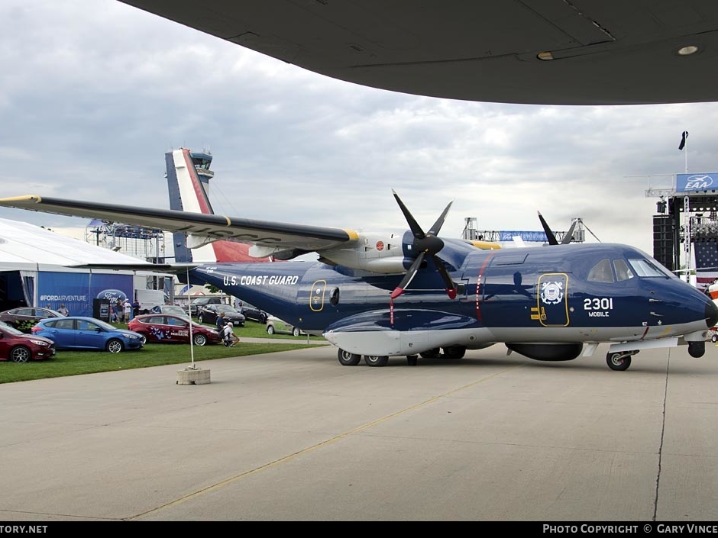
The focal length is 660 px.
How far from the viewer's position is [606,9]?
327 centimetres

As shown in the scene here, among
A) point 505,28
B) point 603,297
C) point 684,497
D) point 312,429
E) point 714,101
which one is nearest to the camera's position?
point 505,28

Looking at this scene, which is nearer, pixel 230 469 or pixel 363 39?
pixel 363 39

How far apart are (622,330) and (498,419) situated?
6.77 metres

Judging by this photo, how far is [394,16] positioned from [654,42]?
147 cm

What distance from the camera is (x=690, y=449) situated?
297 inches

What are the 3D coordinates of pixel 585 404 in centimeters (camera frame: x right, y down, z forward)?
(363, 218, 1066)

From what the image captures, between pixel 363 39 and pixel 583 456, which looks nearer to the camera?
pixel 363 39

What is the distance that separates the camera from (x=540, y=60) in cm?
388

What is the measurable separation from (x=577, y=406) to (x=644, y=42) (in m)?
7.90

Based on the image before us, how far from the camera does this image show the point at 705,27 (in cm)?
346

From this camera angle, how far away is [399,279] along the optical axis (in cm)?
1837

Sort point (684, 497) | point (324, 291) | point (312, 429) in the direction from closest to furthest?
point (684, 497), point (312, 429), point (324, 291)

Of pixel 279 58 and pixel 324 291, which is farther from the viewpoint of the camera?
pixel 324 291

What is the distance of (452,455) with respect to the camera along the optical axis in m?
7.22

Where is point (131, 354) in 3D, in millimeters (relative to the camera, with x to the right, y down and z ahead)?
(-7427, 2796, 21467)

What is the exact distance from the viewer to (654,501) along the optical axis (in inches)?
218

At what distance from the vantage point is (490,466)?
6.71 m

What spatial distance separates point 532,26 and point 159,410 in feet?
29.1

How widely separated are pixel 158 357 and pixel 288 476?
15.2 meters

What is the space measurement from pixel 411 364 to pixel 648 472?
11653mm

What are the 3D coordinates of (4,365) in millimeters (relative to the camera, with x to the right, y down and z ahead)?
(-9543, 2595, 17648)

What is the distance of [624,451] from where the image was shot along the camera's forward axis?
7.44 m
